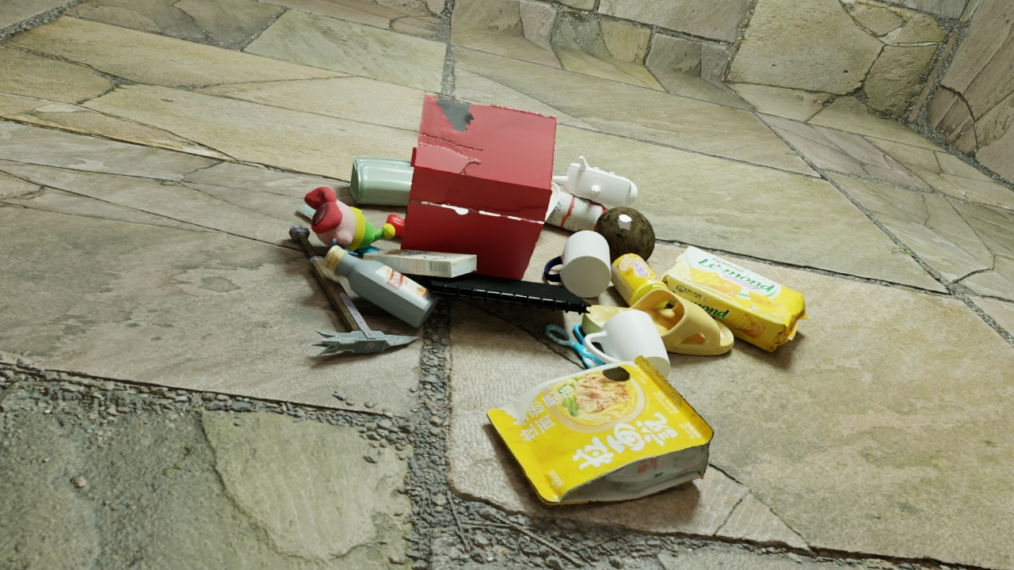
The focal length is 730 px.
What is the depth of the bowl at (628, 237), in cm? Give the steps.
Endpoints: (594, 230), (653, 230)
Real size ≈ 11.0 cm
Size in the image = 653 - 594 = 59 px
Depth = focal length * real size / size in the image = 730 * 11.0 / 59 = 136.1 cm
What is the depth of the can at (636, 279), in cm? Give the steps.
Endpoints: (612, 263), (667, 288)
Real size ≈ 10.1 cm
Size in the image = sqrt((667 - 612)^2 + (288 - 263)^2) = 60 px
Depth = focal length * real size / size in the image = 730 * 10.1 / 60 = 122.9 cm
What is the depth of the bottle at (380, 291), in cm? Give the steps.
Endpoints: (326, 254), (430, 313)
Real size ≈ 16.8 cm
Size in the image = sqrt((430 - 326)^2 + (313 - 254)^2) = 120 px
Depth = focal length * real size / size in the image = 730 * 16.8 / 120 = 102.2 cm
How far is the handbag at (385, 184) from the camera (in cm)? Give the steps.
Endpoints: (350, 181), (411, 181)
Real size ≈ 11.2 cm
Size in the image = 411 - 350 = 61 px
Depth = focal length * real size / size in the image = 730 * 11.2 / 61 = 134.0 cm
